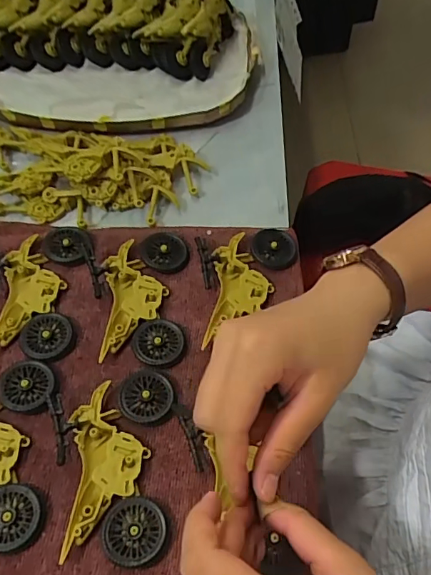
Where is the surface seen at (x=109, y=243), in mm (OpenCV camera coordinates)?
(-88, -36, 407)

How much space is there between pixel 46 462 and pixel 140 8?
0.478 m

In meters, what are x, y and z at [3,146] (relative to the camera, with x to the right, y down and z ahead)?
(-0.200, -0.133, 0.469)

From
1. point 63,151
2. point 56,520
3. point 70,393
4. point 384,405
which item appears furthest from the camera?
point 63,151

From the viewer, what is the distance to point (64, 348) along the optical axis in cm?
34.6

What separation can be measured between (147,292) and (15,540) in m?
0.184

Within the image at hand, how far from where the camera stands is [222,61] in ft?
1.821

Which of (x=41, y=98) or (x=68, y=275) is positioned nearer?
(x=68, y=275)

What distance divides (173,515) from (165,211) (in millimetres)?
259

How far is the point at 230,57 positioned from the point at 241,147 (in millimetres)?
146

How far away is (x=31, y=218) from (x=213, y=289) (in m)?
0.180

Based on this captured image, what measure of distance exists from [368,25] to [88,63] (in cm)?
174.9

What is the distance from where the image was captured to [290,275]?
0.379m

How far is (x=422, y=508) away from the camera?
0.889 ft

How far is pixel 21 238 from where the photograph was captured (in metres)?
0.410

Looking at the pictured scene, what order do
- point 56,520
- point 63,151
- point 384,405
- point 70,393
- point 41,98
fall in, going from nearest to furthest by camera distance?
point 56,520
point 70,393
point 384,405
point 63,151
point 41,98

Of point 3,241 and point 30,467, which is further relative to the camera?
point 3,241

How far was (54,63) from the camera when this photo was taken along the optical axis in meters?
0.542

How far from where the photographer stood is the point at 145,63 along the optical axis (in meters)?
0.543

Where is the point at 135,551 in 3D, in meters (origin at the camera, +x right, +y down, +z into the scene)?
(-0.046, 0.153, 0.270)

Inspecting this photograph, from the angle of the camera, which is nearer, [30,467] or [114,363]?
[30,467]

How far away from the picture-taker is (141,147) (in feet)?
1.531

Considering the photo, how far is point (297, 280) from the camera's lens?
37.6cm
